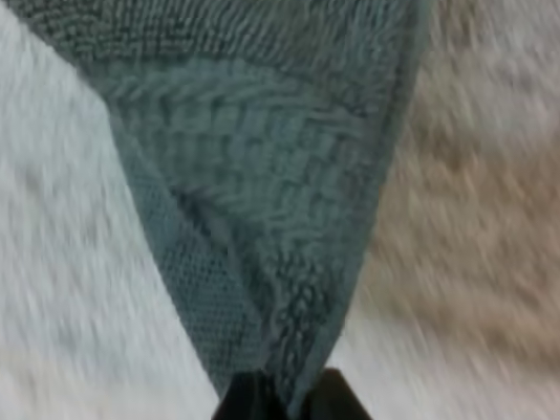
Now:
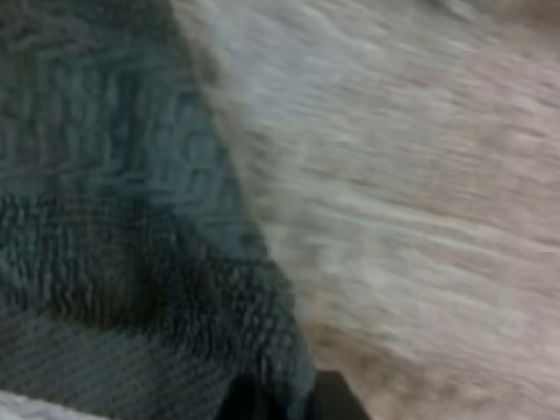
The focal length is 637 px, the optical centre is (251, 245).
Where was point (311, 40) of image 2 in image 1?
out of view
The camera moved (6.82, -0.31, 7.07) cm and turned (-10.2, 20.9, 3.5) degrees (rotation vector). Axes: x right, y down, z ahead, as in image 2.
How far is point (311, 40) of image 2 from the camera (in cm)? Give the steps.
In image 1: out of view, so can't triangulate
Depth: about 11.3 cm
